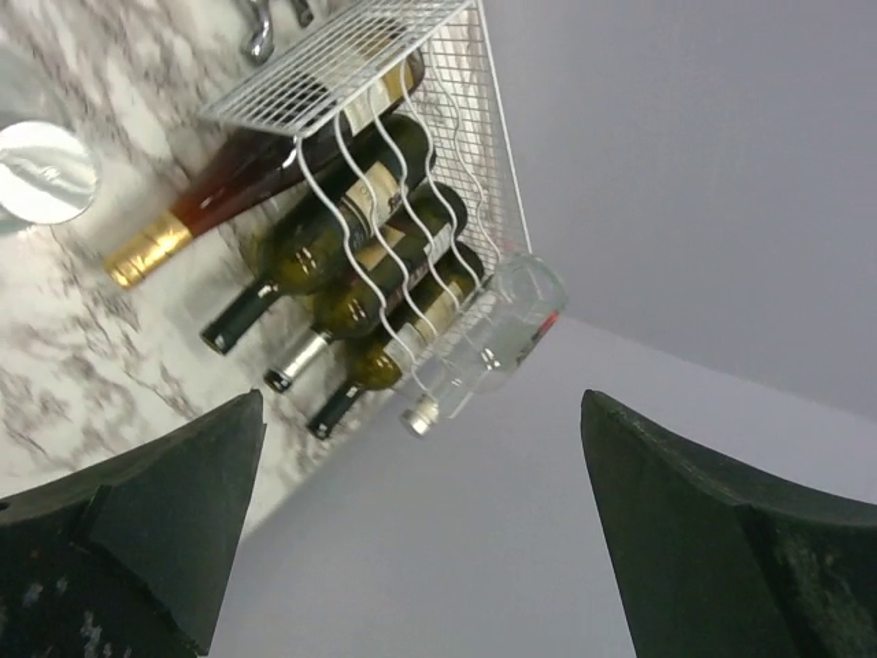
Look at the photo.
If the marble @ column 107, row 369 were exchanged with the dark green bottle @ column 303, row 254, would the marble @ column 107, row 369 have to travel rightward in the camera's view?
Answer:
Yes.
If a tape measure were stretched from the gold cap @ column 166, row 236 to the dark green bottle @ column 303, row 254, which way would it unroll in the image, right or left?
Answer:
Right.
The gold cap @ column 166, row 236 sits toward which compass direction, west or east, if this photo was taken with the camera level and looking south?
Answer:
East.
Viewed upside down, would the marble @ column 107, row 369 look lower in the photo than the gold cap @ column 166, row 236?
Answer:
No.
